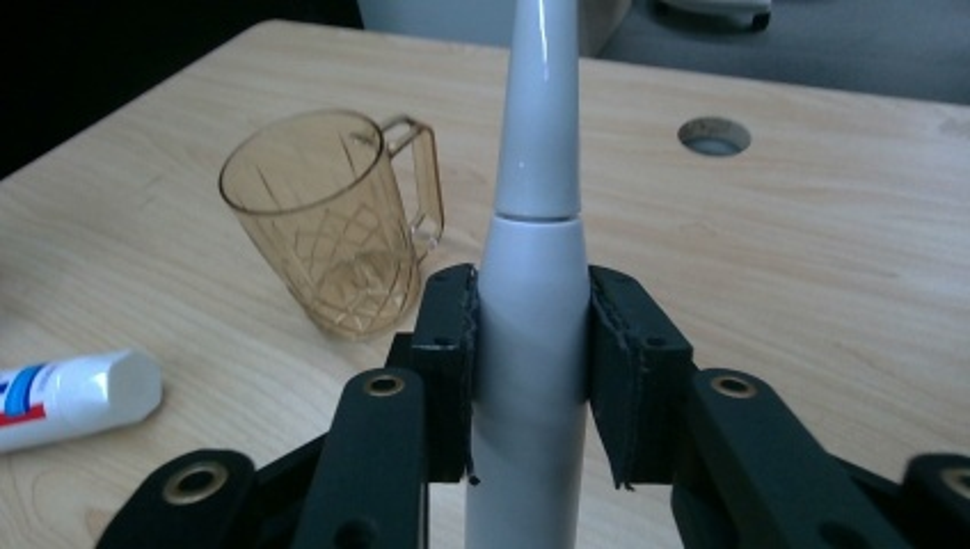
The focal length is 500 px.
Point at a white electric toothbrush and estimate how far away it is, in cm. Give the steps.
Pixel: (531, 275)
Endpoints: (479, 272), (586, 278)
Size in the image = √((586 - 479)² + (278 - 272)²) = 107 px
True size ≈ 1.9 cm
Distance = focal length · true size / size in the image = 500 · 1.9 / 107 = 8.9 cm
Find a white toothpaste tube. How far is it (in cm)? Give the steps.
Pixel: (69, 396)
Endpoints: (69, 359), (85, 435)
Size in the image = √((85 - 69)² + (435 - 359)²) = 78 px
True size ≈ 3.9 cm
Distance = focal length · true size / size in the image = 500 · 3.9 / 78 = 25.0 cm
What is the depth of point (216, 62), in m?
0.554
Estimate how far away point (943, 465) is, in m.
0.058
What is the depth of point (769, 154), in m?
0.338
